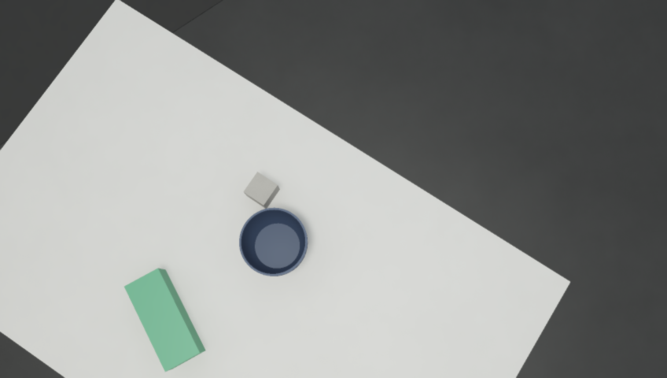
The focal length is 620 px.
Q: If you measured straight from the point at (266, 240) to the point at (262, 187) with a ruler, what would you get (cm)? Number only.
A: 4
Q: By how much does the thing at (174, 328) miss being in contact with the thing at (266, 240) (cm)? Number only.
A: 6
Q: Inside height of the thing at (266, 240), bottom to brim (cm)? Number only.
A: 3
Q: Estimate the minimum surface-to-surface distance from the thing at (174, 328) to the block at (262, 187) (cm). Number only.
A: 9
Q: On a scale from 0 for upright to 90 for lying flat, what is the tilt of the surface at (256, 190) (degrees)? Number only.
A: 90
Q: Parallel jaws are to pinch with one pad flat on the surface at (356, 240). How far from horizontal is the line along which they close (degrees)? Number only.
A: 90
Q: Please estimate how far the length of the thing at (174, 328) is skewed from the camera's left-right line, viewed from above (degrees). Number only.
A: 61
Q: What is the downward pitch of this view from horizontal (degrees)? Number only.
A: 79
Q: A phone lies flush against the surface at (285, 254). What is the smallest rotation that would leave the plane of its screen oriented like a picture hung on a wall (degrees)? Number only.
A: 90
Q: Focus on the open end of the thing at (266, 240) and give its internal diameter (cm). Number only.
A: 5
